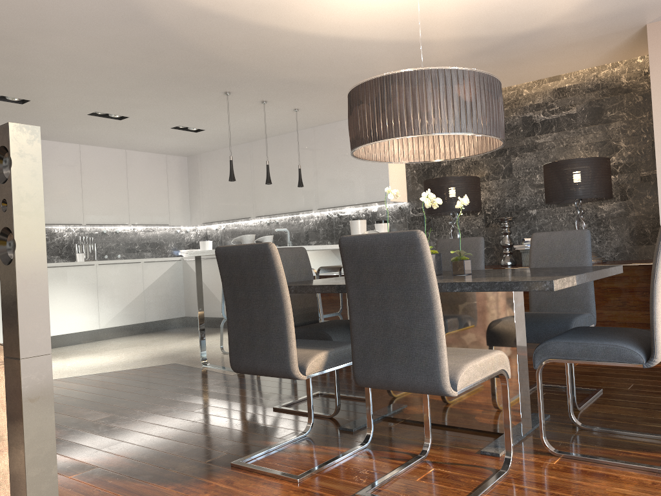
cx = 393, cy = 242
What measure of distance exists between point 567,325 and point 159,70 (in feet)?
12.4

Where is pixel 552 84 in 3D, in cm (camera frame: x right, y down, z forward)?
(160, -158, 569)

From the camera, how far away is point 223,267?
2.44 meters

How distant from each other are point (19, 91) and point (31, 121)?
1133mm

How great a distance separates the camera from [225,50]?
14.2 feet

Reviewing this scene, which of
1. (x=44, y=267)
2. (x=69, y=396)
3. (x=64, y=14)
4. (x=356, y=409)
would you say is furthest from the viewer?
(x=69, y=396)

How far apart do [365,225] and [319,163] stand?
44.4 inches

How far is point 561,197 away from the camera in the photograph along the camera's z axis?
5049 mm

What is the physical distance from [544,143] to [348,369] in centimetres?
305

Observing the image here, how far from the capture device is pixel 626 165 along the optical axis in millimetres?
5308

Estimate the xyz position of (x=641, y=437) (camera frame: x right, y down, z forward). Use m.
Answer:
(1.11, 0.87, 2.55)

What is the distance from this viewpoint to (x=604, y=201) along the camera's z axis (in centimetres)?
543

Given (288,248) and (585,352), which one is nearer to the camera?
(585,352)

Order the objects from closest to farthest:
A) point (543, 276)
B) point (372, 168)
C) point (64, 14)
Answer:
point (543, 276), point (64, 14), point (372, 168)

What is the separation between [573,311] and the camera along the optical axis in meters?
3.39

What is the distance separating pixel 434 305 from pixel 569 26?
3202mm

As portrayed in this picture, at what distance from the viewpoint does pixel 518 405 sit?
262cm

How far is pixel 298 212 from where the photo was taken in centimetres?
729

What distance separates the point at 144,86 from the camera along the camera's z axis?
16.6ft

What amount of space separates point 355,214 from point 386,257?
523 cm

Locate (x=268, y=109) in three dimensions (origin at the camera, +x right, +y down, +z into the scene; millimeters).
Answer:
(-1338, -1426, 6096)

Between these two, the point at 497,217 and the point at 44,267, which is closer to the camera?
the point at 44,267

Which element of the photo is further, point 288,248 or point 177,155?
point 177,155
